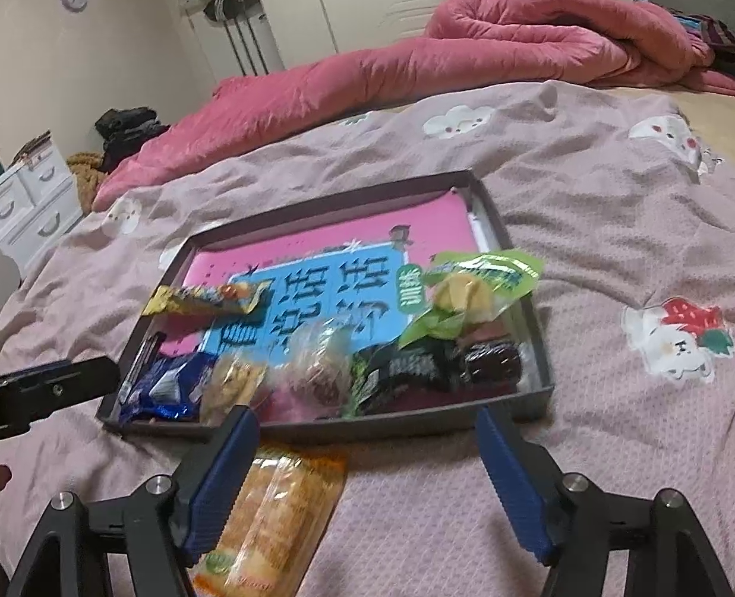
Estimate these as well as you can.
Judging from the image, how far is point (x=187, y=431) from point (x=128, y=86)?
1. 7585 millimeters
2. 12518 millimeters
3. 4596 millimeters
4. 2785 millimeters
4
Depth estimate for point (x=529, y=148), please.
1. 330 millimeters
2. 699 millimeters
3. 1479 millimeters
1
Quick one: depth of point (x=187, y=431)?
1. 106 millimeters
2. 332 millimeters
3. 188 millimeters
3
